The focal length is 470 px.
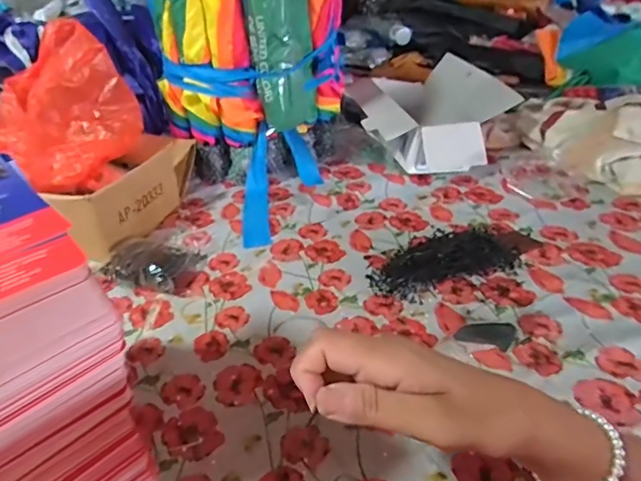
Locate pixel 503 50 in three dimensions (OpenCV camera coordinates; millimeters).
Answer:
(368, -385, 999)

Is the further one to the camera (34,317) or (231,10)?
(231,10)

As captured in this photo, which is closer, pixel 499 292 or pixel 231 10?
pixel 499 292

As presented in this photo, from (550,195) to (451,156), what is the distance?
0.507 ft

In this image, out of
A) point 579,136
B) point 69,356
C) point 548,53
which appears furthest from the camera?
point 548,53

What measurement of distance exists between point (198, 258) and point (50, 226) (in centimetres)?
39.2

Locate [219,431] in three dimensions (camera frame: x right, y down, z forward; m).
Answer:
(-0.088, 0.165, 0.402)

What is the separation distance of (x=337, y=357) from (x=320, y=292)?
1.016 feet

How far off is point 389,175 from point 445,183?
0.291 feet

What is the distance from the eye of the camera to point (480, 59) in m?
1.013

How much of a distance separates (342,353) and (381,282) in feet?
1.035

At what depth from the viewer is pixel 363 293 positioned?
544mm

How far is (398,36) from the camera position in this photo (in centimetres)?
110.4

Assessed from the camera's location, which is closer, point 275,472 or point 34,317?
point 34,317

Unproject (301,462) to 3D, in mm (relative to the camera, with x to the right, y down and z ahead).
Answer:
(-16, 178, 379)

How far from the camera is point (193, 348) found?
1.592 ft

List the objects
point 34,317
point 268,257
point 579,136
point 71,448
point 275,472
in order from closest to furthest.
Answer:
point 34,317
point 71,448
point 275,472
point 268,257
point 579,136

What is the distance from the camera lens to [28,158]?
0.582 meters

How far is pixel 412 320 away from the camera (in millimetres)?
507

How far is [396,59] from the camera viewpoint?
113.7 centimetres

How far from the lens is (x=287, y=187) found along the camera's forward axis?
771mm

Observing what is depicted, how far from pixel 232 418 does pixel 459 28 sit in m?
1.005

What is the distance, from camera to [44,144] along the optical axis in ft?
1.976
